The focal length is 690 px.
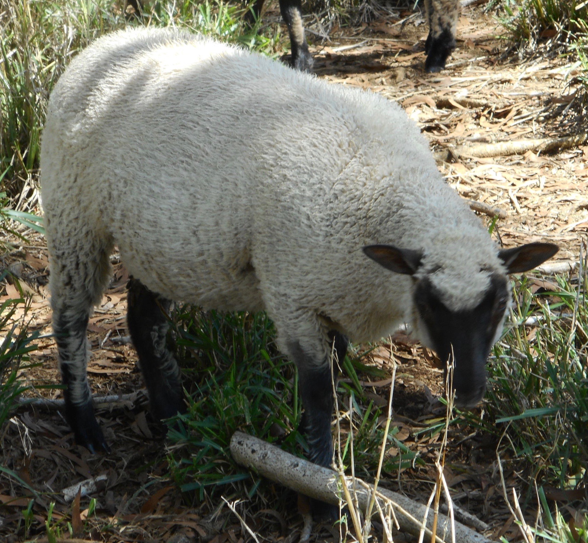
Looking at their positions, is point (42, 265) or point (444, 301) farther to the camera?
point (42, 265)

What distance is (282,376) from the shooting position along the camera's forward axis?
13.7 ft

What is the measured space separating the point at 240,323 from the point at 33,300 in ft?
6.35

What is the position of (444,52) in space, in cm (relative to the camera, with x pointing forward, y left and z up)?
(793, -172, 251)

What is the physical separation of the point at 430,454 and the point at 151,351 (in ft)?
5.87

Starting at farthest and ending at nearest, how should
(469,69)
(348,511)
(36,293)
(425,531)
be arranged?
(469,69) > (36,293) > (348,511) > (425,531)

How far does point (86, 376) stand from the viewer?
421 cm

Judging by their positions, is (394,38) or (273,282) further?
(394,38)

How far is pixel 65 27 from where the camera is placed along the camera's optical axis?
620 centimetres

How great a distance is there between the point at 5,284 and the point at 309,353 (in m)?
3.02

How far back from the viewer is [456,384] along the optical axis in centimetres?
290

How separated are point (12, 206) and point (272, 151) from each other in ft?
11.4

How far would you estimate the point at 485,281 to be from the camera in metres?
2.83

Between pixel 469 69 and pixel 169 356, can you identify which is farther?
pixel 469 69

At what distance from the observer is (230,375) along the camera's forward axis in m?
3.93

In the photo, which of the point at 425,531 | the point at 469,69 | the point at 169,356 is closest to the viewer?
the point at 425,531

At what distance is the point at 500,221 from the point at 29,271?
3.74m

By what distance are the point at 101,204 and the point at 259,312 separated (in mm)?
1121

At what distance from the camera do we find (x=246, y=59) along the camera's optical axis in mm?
3876

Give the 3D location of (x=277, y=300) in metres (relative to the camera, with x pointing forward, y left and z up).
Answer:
(3.30, 0.08, -0.14)

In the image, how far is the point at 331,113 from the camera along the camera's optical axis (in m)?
3.39

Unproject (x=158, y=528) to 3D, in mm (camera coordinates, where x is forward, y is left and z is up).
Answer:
(3480, 684, -1298)

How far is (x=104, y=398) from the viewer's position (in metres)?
4.53
